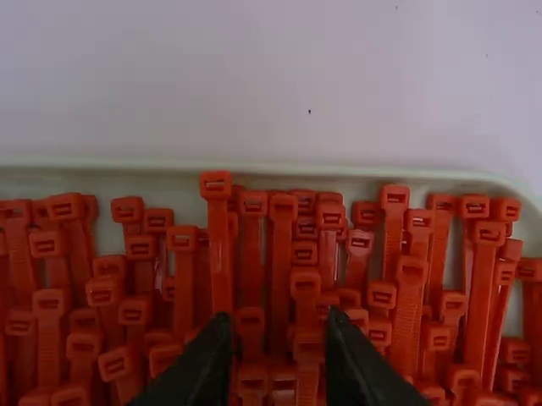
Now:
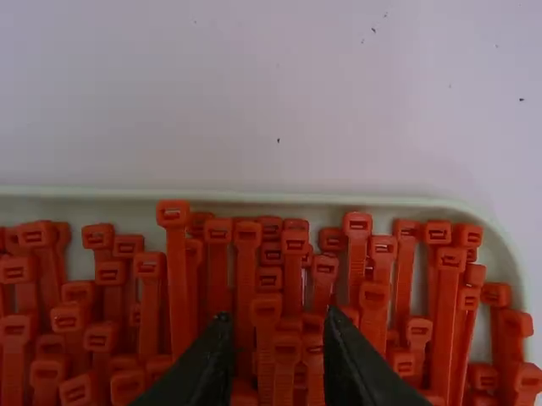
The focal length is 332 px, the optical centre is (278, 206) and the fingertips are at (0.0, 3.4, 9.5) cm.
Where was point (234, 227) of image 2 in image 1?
[269, 199]
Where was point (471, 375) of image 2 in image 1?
[502, 350]
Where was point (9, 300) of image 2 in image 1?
[40, 274]
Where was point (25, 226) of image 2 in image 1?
[54, 198]
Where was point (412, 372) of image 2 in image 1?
[447, 346]
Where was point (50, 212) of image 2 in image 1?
[77, 185]
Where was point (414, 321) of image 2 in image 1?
[449, 296]
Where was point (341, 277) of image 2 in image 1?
[376, 251]
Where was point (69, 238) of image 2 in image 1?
[97, 211]
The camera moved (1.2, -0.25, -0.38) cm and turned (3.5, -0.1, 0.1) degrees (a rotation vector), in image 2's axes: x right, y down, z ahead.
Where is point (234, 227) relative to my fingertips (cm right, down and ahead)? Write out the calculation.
Match in image 1: (269, 199)
Lens distortion: small
Corrected for the turn = (269, 199) rotated by (-3.5, 0.1, -0.1) degrees = (270, 219)
Disparity in x = 270 - 234 = 36 px
Pixels from centre = 270 - 278 = -8 px
Depth = (focal length * move right - pixels from centre * move ahead) / disparity = (332 * 1.2 - (-8) * (-0.38)) / 36 = (398.4 - 3.04) / 36 = 395.36 / 36 = 11.0 cm
Right of the camera = (x - centre x) * depth / focal length = (234 - 278) * 11.0 / 332 = -1.5 cm
Down from the camera = (y - centre y) * depth / focal length = (227 - 206) * 11.0 / 332 = 0.7 cm
From the fingertips = (right, down, depth) - fingertips = (-1.5, 0.7, 11.0) - (0.0, 3.4, 9.5) = (-1.5, -2.7, 1.5) cm
Would closing now pinch that exact spot? no
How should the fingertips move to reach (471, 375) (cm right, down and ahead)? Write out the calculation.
Match in image 1: (502, 350)
Lens distortion: small
Corrected for the turn = (502, 350) rotated by (-3.5, 0.1, -0.1) degrees = (510, 375)
Disparity in x = 510 - 471 = 39 px
Pixels from centre = 510 - 278 = 232 px
Depth = (focal length * move right - pixels from centre * move ahead) / disparity = (332 * 1.2 - 232 * (-0.38)) / 39 = (398.4 - (-88.16)) / 39 = 486.56 / 39 = 12.5 cm
Right of the camera: about 7.4 cm
Down from the camera: about 6.5 cm
From the fingertips = (right, down, depth) - fingertips = (7.4, 6.5, 12.5) - (0.0, 3.4, 9.5) = (7.4, 3.1, 3.0) cm
Would closing now pinch that exact spot? no
